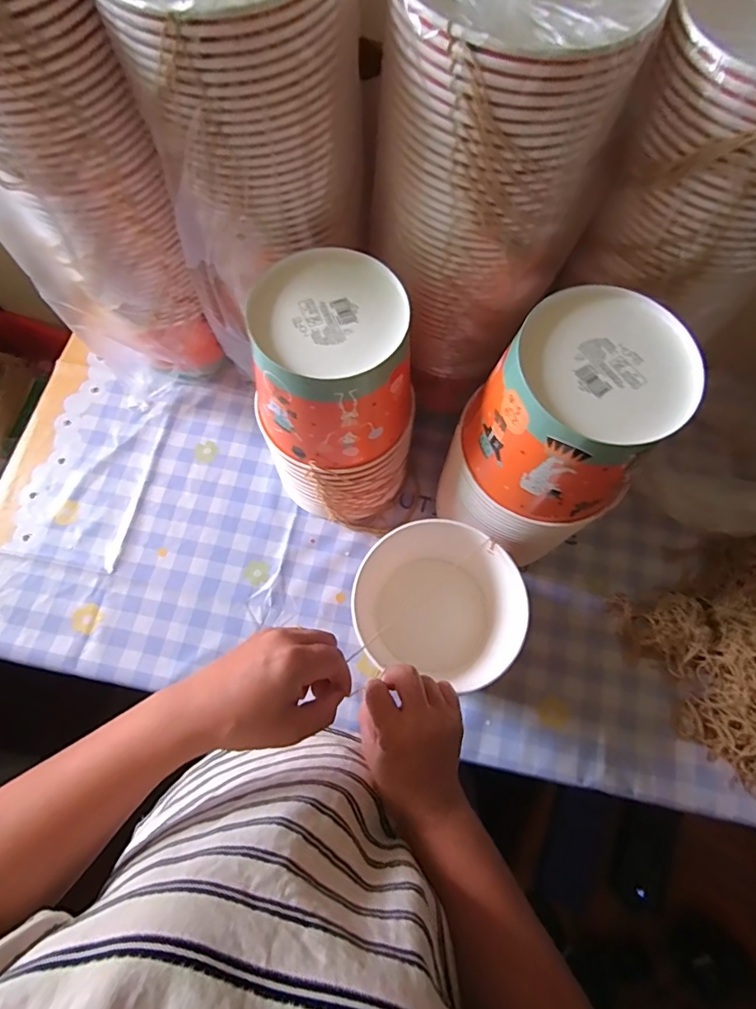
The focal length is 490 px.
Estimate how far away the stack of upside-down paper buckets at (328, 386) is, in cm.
53.0
